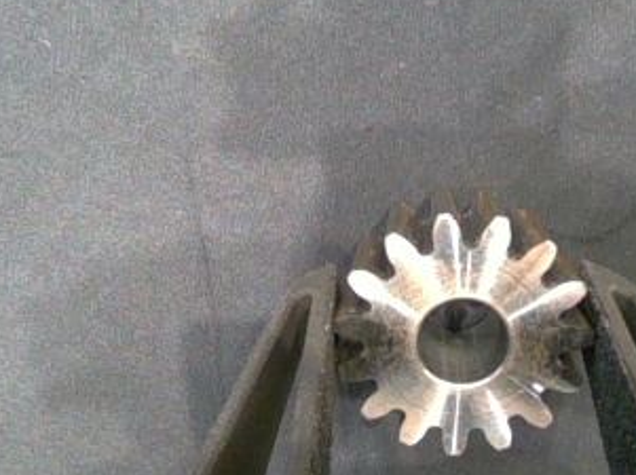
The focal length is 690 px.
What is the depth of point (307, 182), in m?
0.12
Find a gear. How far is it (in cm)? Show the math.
Position in the image: (465, 330)
Edges: (446, 210), (482, 431)
Size in the image = sqrt((482 - 446)^2 + (431 - 210)^2) = 224 px
True size ≈ 3.8 cm
Distance from the camera = focal length * true size / size in the image = 690 * 3.8 / 224 = 11.7 cm
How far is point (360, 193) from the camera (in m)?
0.12
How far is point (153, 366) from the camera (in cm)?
14.0
